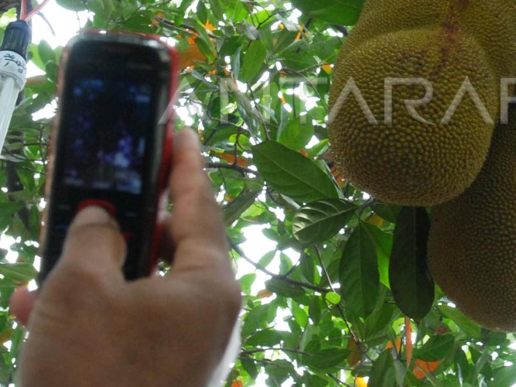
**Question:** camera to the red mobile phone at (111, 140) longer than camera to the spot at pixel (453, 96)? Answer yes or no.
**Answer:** no

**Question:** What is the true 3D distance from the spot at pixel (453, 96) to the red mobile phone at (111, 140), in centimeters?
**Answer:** 20.3

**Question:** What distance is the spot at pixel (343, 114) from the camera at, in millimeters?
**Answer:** 660

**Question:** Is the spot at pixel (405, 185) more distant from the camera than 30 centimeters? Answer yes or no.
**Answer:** yes

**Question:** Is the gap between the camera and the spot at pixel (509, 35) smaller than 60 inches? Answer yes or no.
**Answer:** yes

